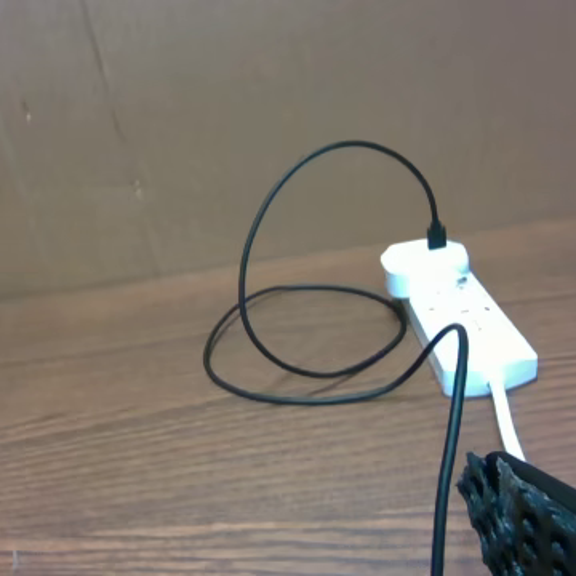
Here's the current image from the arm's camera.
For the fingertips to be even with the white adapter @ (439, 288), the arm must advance 32 centimetres.
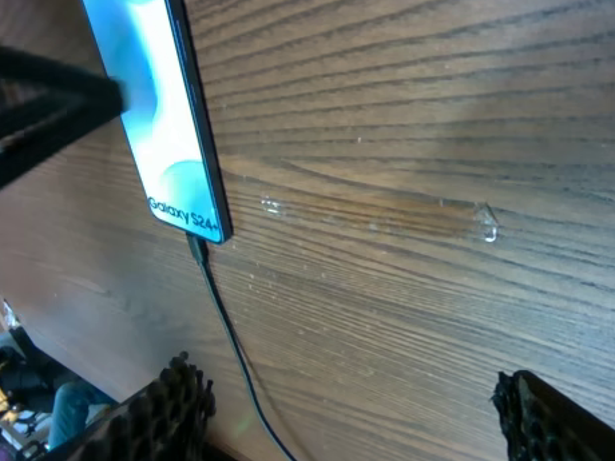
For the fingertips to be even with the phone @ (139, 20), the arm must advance 17 centimetres.
